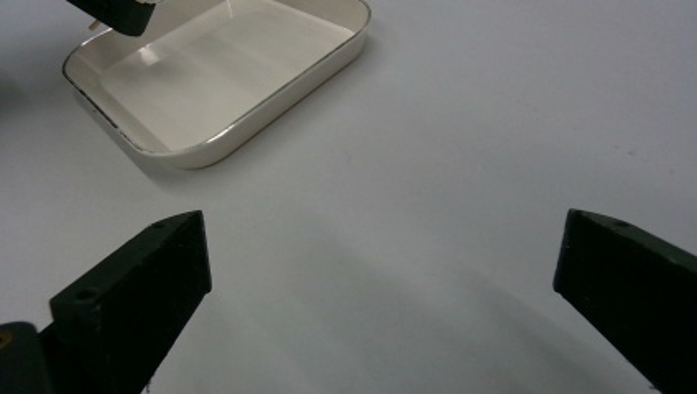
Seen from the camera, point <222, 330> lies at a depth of 12.4 cm.
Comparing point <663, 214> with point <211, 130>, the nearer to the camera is point <663, 214>.
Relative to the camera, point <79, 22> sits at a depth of 28.8 cm.
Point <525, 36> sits 20.0 cm from the camera.
